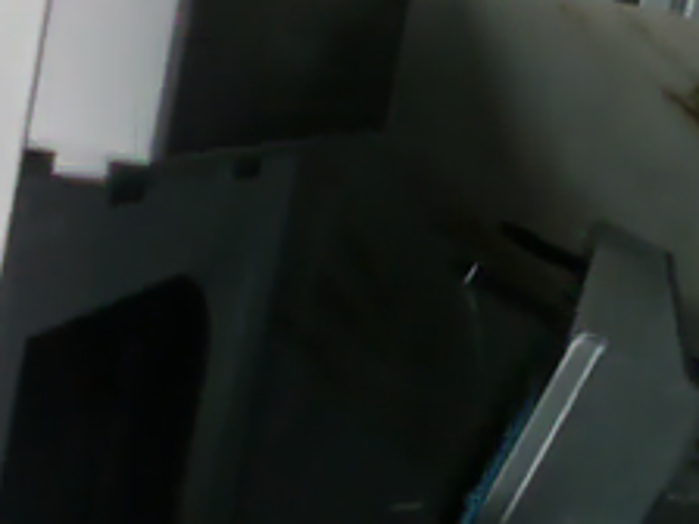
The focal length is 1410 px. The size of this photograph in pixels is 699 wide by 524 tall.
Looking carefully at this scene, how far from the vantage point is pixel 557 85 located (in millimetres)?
513

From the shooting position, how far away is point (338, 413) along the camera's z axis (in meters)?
0.54

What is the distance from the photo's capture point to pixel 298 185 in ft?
1.75

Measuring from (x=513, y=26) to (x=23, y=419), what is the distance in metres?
0.27

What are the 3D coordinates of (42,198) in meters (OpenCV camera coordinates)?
(-0.059, -0.013, 0.288)

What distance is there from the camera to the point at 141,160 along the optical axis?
27.1 centimetres

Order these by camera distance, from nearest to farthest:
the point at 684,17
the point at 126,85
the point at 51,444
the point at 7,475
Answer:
the point at 126,85
the point at 7,475
the point at 51,444
the point at 684,17

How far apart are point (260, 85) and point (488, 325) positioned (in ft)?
0.71

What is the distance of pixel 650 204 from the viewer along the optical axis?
1.677ft

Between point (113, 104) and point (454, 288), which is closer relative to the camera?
point (113, 104)

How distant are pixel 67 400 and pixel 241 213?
0.448ft

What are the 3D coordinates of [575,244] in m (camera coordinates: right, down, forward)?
(0.083, -0.006, 0.519)

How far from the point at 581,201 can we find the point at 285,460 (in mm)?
148

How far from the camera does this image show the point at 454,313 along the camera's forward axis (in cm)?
53.1

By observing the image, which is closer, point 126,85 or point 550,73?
point 126,85

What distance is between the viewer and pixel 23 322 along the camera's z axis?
11.66 inches

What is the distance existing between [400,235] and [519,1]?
0.10 m

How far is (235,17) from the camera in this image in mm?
298

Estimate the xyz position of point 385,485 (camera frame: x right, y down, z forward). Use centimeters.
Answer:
(1.4, 8.3, 54.4)

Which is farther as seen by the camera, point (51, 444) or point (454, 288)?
point (454, 288)

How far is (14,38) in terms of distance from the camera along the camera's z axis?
27.1cm

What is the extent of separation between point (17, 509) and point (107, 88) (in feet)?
0.34

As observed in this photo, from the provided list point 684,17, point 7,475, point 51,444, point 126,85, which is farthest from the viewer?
point 684,17
